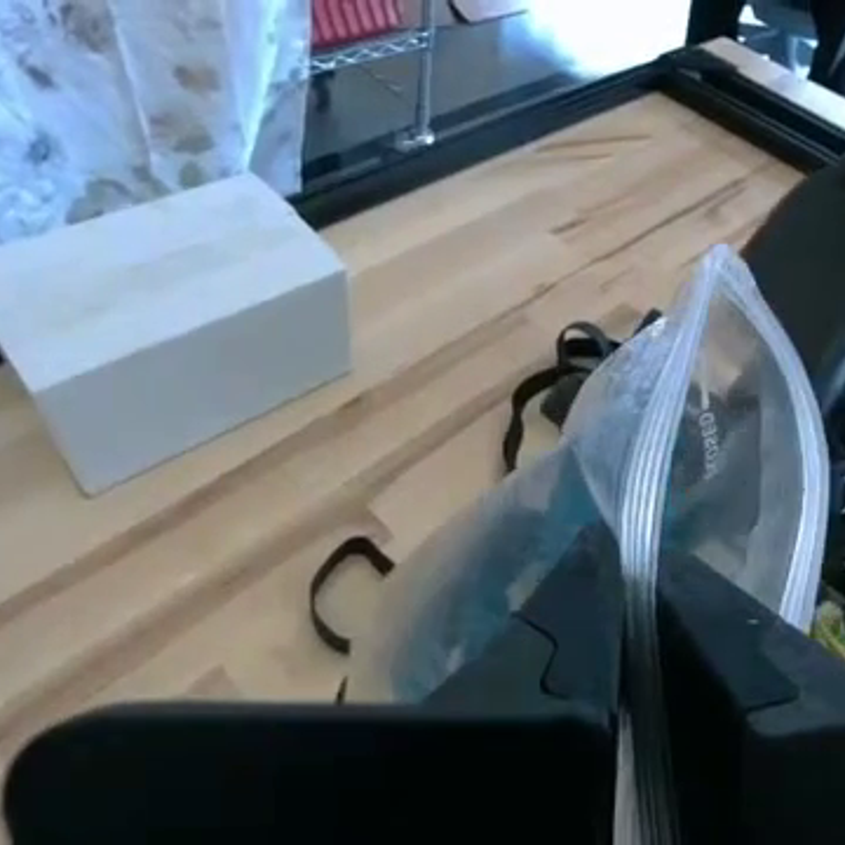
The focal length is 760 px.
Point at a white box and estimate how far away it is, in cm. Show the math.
Position in the image: (163, 313)
Edge pixels: (21, 379), (318, 237)
Span in the image = √((318 - 21)² + (379 - 237)²) = 329 px
Actual span ≈ 15.6 cm
Depth = focal length · actual span / span in the image = 760 · 15.6 / 329 = 36.0 cm
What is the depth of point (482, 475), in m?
0.423
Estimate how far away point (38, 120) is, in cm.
119.1
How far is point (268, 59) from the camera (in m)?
1.368
